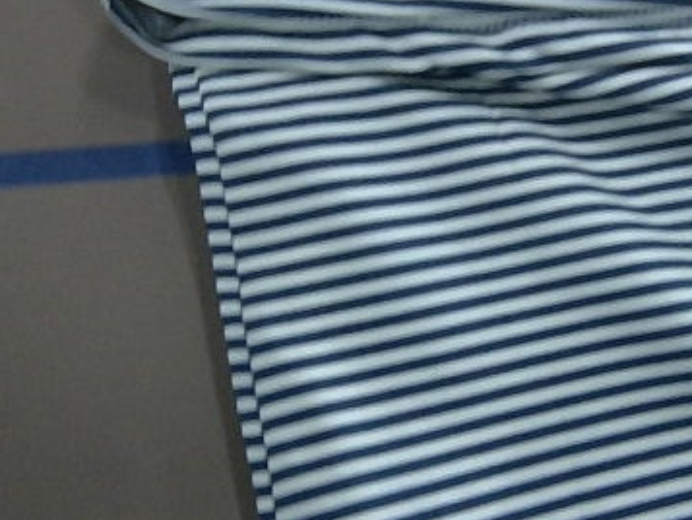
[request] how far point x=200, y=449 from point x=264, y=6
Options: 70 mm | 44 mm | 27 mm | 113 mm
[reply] 113 mm
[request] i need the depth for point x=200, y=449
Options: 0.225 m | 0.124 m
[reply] 0.225 m
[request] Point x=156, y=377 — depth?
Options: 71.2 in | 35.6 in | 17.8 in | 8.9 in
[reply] 8.9 in
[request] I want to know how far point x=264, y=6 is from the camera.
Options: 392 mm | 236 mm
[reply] 236 mm
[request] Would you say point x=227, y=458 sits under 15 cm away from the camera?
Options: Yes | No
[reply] No
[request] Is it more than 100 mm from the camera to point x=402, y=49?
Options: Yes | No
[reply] Yes
